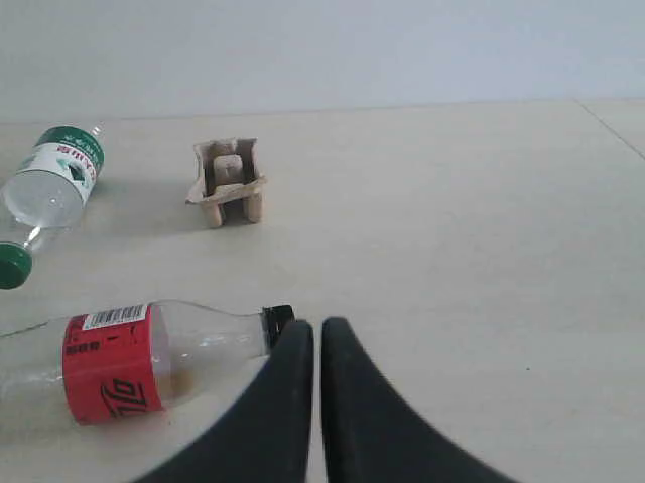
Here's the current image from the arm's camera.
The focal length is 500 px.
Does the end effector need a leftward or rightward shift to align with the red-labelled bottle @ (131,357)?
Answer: left
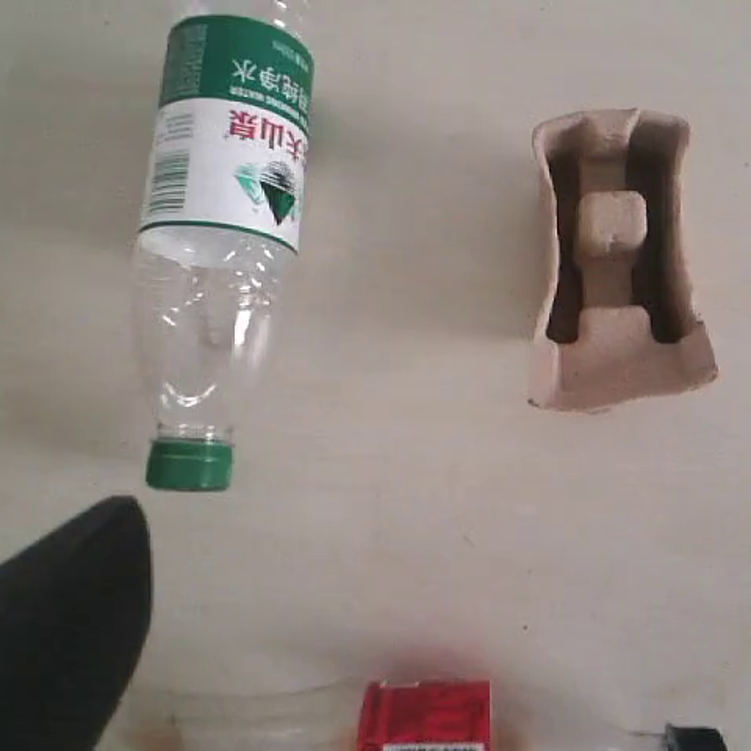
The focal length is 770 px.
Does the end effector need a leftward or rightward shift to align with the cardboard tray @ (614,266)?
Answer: right
